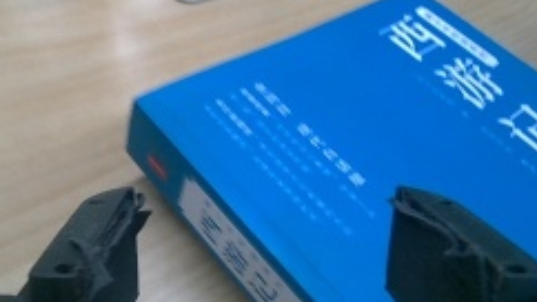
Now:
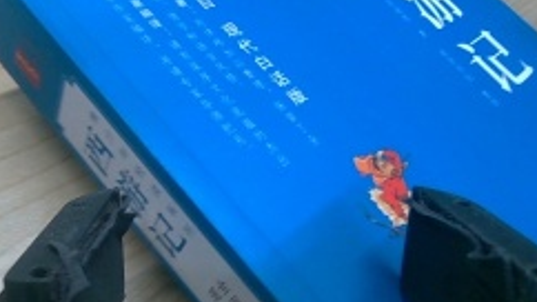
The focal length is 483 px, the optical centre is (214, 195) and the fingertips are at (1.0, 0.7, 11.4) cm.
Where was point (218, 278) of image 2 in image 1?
out of view
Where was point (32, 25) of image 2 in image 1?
[161, 140]
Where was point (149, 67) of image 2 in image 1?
[244, 165]
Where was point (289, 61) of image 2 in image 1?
[350, 149]
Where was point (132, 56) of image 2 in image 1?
[232, 157]
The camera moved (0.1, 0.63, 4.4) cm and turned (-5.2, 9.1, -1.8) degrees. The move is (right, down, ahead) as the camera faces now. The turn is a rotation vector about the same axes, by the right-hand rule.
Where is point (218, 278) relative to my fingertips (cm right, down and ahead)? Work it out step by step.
In image 1: out of view, so can't triangulate
Depth ≈ 10.7 cm
Right of the camera = (x - centre x) · depth / focal length = (218 - 214) · 10.7 / 483 = 0.1 cm
Down from the camera = (y - centre y) · depth / focal length = (278 - 195) · 10.7 / 483 = 1.8 cm
Offset = (right, down, depth) - fingertips = (0.1, 1.8, 10.7) - (1.0, 0.7, 11.4) = (-0.9, 1.1, -0.7) cm
Is that point where the fingertips would close? yes
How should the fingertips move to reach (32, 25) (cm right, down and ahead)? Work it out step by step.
In image 1: (161, 140)
Lens distortion: small
Corrected for the turn = (161, 140) rotated by (5.2, -9.1, 1.8) degrees = (82, 90)
Disparity in y = 90 - 25 = 65 px
Pixels from centre = 90 - 195 = -105 px
Depth = (focal length · move down - pixels from centre · move ahead) / disparity = (483 · 0.63 - (-105) · 4.4) / 65 = (304.29 - (-462)) / 65 = 766.29 / 65 = 11.8 cm
Right of the camera = (x - centre x) · depth / focal length = (32 - 214) · 11.8 / 483 = -4.4 cm
Down from the camera = (y - centre y) · depth / focal length = (25 - 195) · 11.8 / 483 = -4.2 cm
Offset = (right, down, depth) - fingertips = (-4.4, -4.2, 11.8) - (1.0, 0.7, 11.4) = (-5.4, -4.9, 0.4) cm
Is that point where the fingertips would close? no
